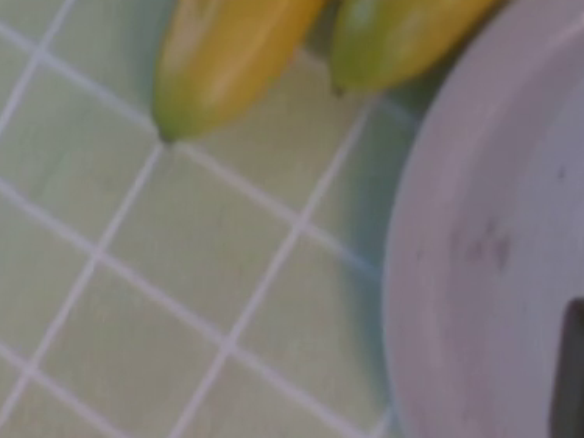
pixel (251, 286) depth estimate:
283 mm
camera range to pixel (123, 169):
293 mm
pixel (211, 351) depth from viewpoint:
286 mm
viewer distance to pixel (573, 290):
259 mm
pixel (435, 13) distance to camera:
238 mm
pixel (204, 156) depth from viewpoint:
287 mm
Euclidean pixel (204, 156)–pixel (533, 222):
99 mm
